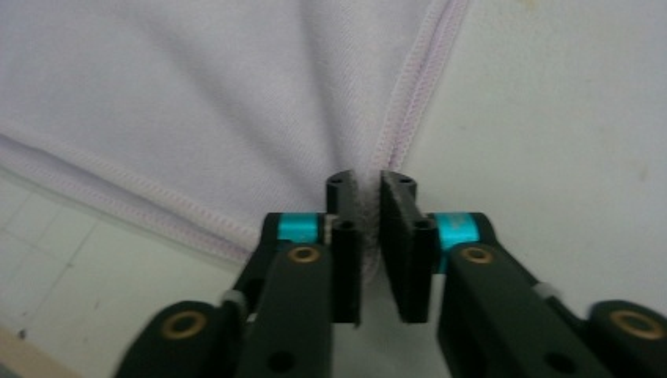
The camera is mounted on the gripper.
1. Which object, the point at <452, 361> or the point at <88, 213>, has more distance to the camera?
the point at <88, 213>
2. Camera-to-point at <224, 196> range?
11.4 centimeters
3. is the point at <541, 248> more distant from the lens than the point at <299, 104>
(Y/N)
N
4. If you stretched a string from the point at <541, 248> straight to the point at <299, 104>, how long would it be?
9.6 centimeters
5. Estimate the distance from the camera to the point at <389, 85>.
13.5 centimeters
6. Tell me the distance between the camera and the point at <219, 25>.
16.5 centimeters
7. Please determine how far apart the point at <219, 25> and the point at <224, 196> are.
9.8 centimeters
